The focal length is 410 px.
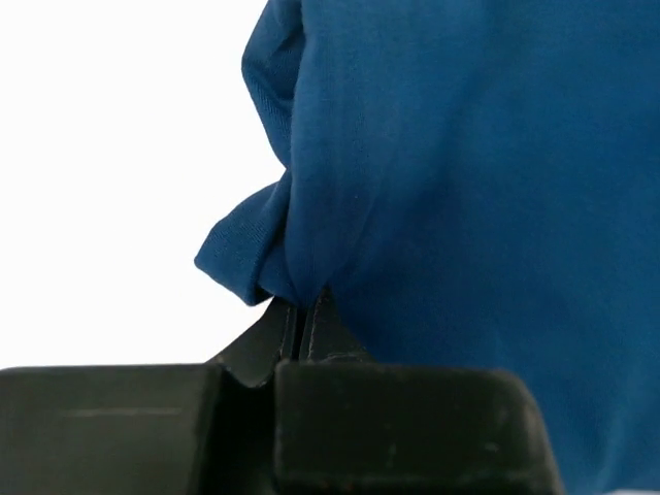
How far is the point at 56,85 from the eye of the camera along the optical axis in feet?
0.601

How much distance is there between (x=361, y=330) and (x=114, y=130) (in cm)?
14.3

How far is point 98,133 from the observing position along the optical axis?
18.5cm

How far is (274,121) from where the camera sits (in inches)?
5.05

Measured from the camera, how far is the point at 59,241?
0.641 feet

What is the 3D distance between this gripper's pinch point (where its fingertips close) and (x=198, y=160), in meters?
0.083

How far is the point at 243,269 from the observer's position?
0.375 ft

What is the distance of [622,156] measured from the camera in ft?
0.467

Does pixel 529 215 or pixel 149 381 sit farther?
pixel 529 215

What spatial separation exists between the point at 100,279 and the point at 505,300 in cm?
18.3

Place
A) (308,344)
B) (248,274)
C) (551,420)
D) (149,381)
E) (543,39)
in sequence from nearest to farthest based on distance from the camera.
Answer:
(149,381)
(308,344)
(248,274)
(543,39)
(551,420)

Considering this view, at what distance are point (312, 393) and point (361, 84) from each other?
0.353 ft

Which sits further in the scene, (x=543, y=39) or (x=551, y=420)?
(x=551, y=420)

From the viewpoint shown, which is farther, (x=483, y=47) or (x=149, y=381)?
(x=483, y=47)

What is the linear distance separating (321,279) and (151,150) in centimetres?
11.3

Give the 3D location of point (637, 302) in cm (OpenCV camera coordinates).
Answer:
(11.9, 1.9, 15.1)

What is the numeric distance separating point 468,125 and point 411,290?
60 millimetres

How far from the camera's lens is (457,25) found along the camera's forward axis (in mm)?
127

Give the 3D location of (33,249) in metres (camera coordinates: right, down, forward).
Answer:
(-0.142, -0.001, 0.197)

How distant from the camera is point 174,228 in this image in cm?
18.8

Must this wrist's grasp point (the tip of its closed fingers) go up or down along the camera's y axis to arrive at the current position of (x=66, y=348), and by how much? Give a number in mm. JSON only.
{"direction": "down", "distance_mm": 33}

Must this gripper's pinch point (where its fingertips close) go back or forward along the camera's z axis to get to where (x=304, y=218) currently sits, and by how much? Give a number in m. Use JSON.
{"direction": "back", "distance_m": 0.032}

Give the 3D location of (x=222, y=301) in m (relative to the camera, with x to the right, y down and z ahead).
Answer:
(-0.047, 0.024, 0.192)

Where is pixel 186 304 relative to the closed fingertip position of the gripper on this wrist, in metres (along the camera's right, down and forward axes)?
(-0.060, 0.009, 0.044)

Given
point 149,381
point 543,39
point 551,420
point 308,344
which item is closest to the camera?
point 149,381

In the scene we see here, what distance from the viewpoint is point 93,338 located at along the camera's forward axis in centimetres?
20.2

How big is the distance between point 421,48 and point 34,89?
0.571 feet
